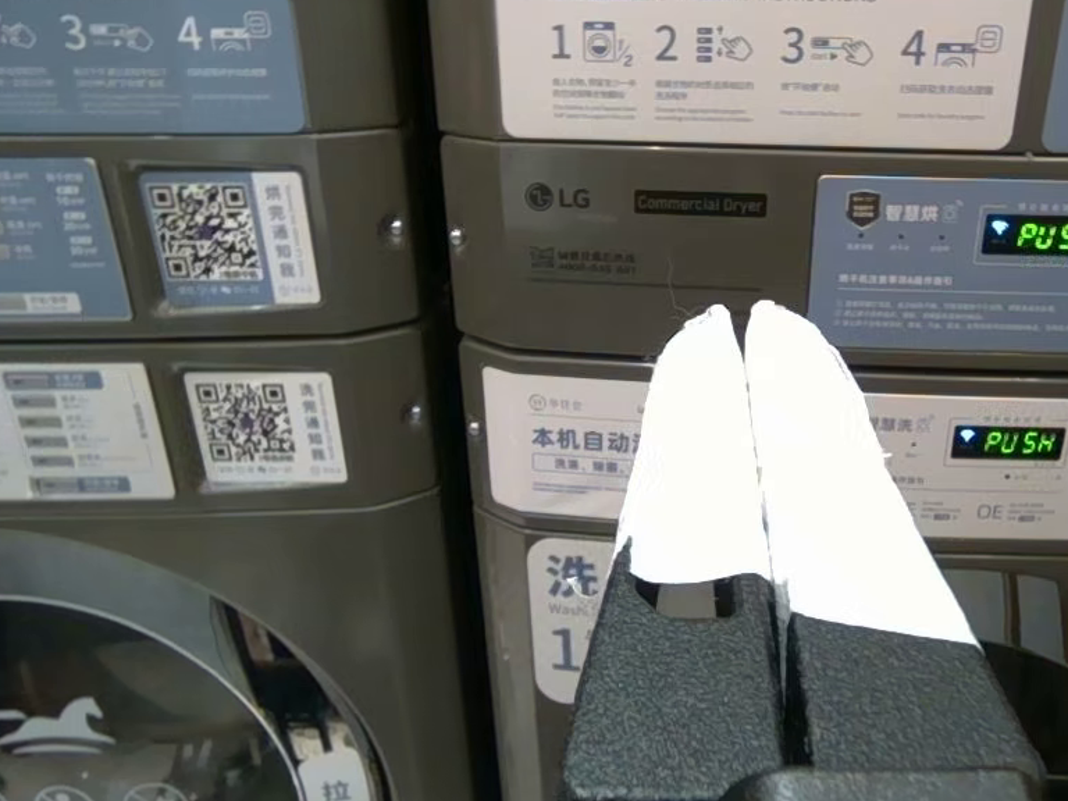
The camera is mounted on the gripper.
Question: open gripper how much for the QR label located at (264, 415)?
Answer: ~0.097 metres.

